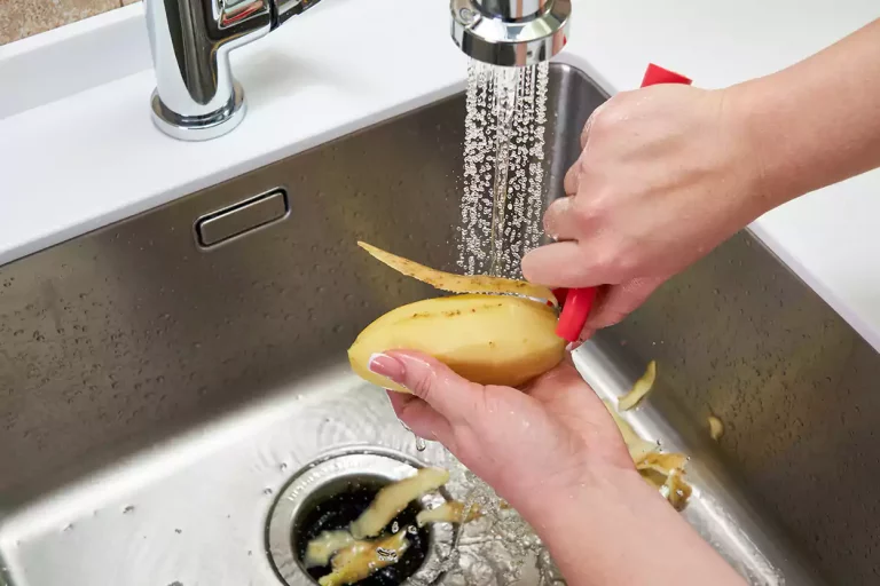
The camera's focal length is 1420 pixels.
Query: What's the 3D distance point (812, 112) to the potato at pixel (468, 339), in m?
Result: 0.202
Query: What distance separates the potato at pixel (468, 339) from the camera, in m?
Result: 0.722
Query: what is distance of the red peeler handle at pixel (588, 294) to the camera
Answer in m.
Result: 0.706
